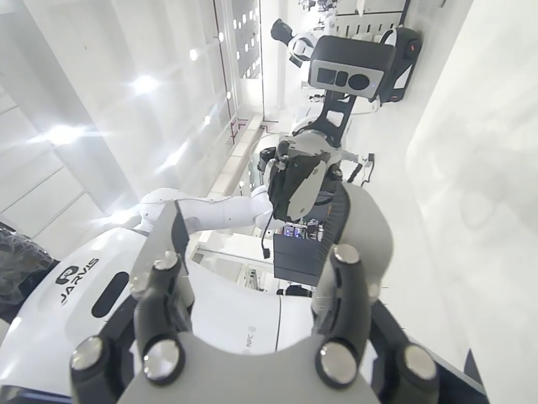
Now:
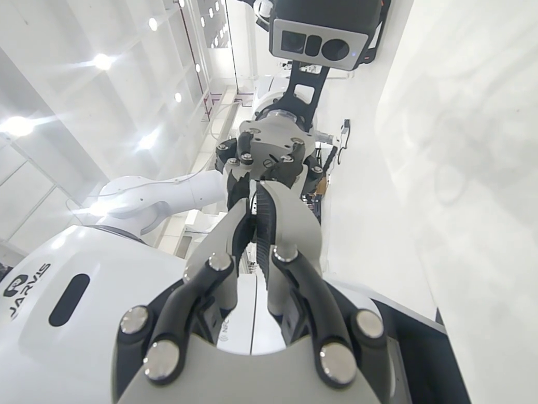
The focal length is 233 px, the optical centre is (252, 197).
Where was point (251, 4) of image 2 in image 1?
[286, 43]
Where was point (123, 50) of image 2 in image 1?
[164, 76]
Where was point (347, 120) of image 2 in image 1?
[371, 154]
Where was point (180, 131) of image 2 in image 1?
[205, 151]
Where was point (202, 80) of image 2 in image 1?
[231, 106]
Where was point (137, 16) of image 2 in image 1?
[180, 47]
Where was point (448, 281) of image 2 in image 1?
[482, 319]
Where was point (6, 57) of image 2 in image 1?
[64, 75]
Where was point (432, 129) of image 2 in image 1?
[467, 169]
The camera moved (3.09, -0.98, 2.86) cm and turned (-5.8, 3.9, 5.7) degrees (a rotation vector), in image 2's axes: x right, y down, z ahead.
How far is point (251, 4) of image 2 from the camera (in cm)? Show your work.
Match in image 1: (286, 43)
Lens distortion: small
Without the rotation = (286, 43) rotated by (5.8, -3.9, -5.7) degrees = (254, 6)
Disparity in x = 254 - 251 = 3 px, too small to triangulate
Depth ≈ 241.8 cm
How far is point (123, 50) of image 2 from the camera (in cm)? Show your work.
Match in image 1: (164, 76)
Lens distortion: small
Without the rotation = (164, 76) rotated by (5.8, -3.9, -5.7) degrees = (125, 51)
Disparity in x = 125 - 123 = 2 px, too small to triangulate
Depth ≈ 479.8 cm
